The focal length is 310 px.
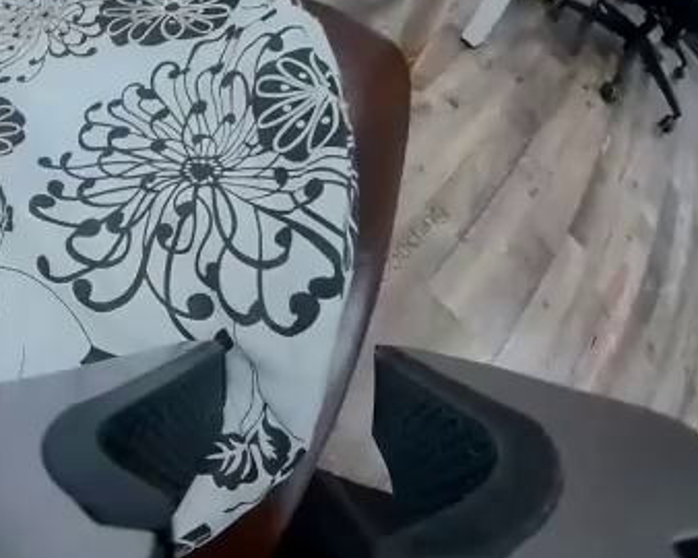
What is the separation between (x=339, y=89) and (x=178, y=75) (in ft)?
0.27

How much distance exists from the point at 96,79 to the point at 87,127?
32 mm

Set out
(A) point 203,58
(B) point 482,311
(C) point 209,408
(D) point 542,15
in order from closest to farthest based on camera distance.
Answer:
1. (C) point 209,408
2. (A) point 203,58
3. (B) point 482,311
4. (D) point 542,15

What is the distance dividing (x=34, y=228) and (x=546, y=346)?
2.655 ft

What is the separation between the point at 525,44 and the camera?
790 millimetres

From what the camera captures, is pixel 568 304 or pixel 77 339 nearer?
pixel 77 339

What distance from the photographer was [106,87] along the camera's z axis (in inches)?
4.25

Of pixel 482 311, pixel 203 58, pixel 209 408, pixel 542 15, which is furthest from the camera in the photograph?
pixel 542 15

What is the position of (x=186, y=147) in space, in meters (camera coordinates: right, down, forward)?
(-0.068, -0.053, 0.111)

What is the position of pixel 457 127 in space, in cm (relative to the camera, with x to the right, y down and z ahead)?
(26.9, -34.5, 67.8)

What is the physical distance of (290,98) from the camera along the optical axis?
110 mm

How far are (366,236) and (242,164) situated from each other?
2.60 inches

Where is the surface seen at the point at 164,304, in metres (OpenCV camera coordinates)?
(-0.067, 0.012, 0.106)

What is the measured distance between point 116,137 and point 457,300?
613 millimetres

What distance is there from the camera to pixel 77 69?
0.342ft

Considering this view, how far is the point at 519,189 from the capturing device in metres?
0.69

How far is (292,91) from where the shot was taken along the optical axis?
11.0 centimetres

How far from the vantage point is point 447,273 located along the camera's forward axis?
0.62 meters

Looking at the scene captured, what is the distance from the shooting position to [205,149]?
0.11m

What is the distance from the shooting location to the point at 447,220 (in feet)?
2.10

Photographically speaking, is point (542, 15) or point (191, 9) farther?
point (542, 15)

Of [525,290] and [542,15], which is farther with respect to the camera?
[542,15]

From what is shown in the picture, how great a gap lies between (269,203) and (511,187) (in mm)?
729
